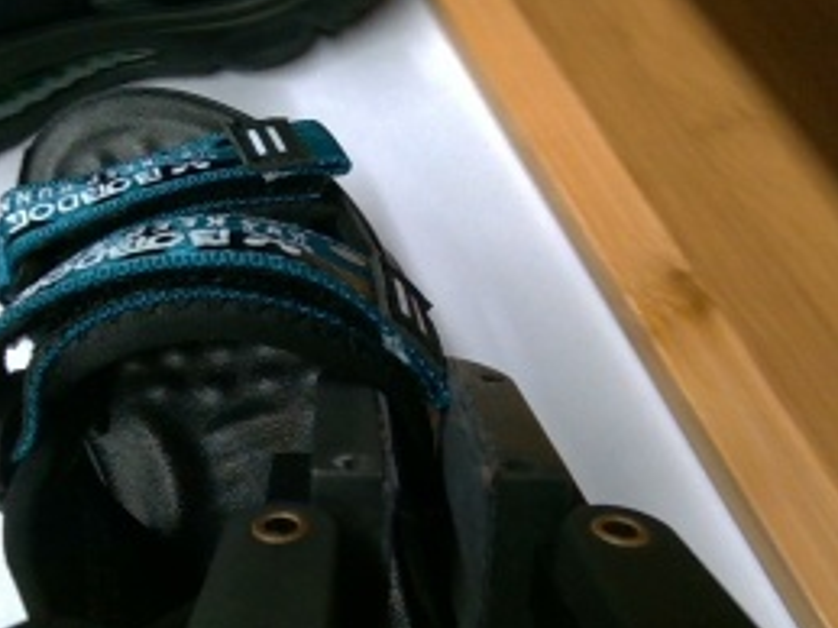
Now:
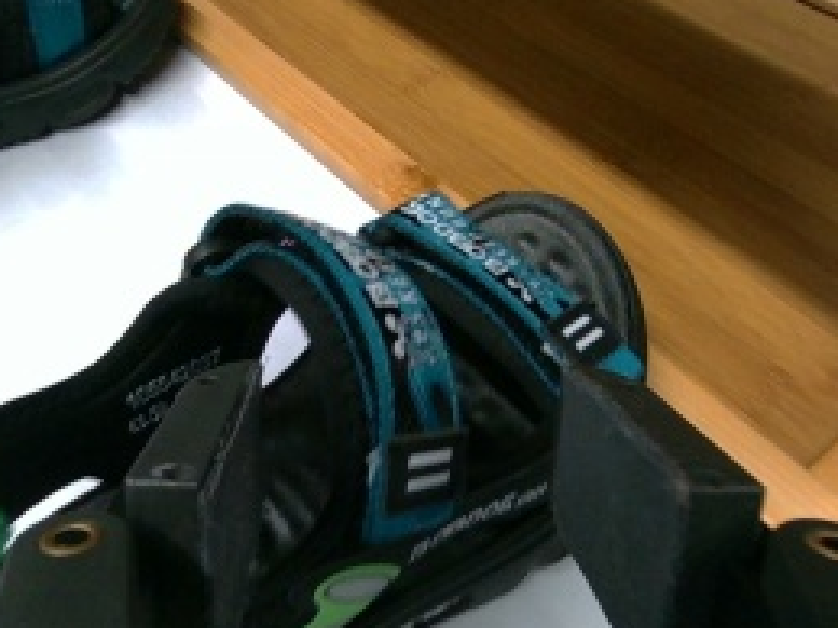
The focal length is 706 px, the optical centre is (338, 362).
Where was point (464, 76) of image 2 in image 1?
[784, 133]
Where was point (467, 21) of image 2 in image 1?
[810, 41]
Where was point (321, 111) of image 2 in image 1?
[576, 144]
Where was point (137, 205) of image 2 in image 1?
hidden
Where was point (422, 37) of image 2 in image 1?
[738, 52]
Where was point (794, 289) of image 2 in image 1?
out of view
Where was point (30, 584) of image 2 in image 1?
on the gripper
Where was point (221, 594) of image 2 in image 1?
on the gripper
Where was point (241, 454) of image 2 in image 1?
on the gripper
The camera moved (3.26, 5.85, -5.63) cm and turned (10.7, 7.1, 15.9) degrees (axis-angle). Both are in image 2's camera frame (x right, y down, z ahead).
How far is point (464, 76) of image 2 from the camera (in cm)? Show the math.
In image 1: (784, 133)
Lens distortion: small
With the camera's turn undone = (784, 133) rotated by (-10.7, -7.1, -15.9) degrees = (599, 191)
Parallax in x = 599 − 464 = 135 px
Pixels from centre = 599 − 338 = 261 px
Depth = (focal length × move right − pixels from centre × move ahead) ÷ parallax = (706 × 3.26 − 261 × (-5.63)) ÷ 135 = (2301.56 − (-1469.43)) ÷ 135 = 3770.99 ÷ 135 = 27.9 cm
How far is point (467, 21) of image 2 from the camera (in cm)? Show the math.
In image 1: (810, 41)
Lens distortion: small
With the camera's turn undone = (810, 41) rotated by (-10.7, -7.1, -15.9) degrees = (592, 114)
Parallax in x = 592 − 467 = 125 px
Pixels from centre = 592 − 338 = 254 px
Depth = (focal length × move right − pixels from centre × move ahead) ÷ parallax = (706 × 3.26 − 254 × (-5.63)) ÷ 125 = (2301.56 − (-1430.02)) ÷ 125 = 3731.58 ÷ 125 = 29.9 cm
